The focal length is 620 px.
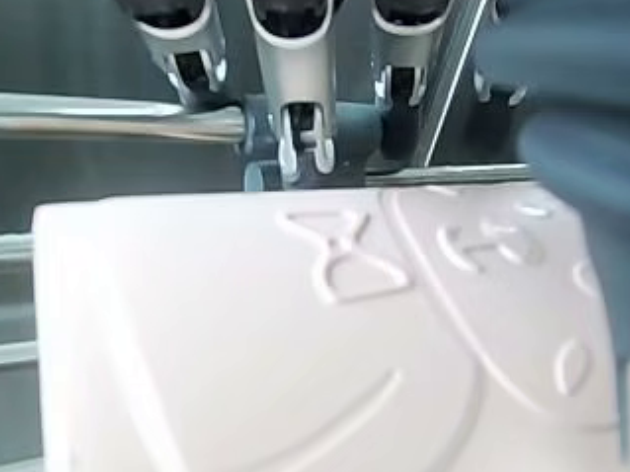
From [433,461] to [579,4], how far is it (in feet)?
0.163

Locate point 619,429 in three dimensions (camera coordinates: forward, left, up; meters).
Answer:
(0.070, -0.037, -0.024)

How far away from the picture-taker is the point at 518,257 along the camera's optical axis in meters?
0.088

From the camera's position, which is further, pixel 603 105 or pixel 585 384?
pixel 585 384

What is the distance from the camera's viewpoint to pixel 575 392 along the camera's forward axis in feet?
0.244

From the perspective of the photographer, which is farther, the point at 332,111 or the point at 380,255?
the point at 332,111

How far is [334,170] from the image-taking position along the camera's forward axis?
6.26 inches

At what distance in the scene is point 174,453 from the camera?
2.59 inches

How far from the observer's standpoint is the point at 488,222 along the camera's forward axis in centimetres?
9.3

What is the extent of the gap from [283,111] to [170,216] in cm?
6.9

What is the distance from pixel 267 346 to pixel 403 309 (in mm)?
19

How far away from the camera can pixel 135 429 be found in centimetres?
6.7

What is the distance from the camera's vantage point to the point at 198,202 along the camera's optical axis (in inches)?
3.52

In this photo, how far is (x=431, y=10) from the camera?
0.136m

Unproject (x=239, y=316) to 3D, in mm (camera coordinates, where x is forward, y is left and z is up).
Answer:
(76, 9, -10)

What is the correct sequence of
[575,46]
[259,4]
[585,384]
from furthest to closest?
[259,4], [585,384], [575,46]

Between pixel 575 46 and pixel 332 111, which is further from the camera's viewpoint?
pixel 332 111

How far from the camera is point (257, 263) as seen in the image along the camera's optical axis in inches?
3.22

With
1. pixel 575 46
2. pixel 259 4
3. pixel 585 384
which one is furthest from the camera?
pixel 259 4

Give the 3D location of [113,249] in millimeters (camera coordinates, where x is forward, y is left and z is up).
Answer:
(81, 25, -2)

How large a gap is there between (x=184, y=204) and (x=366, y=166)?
0.089 metres

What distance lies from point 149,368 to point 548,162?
49 millimetres
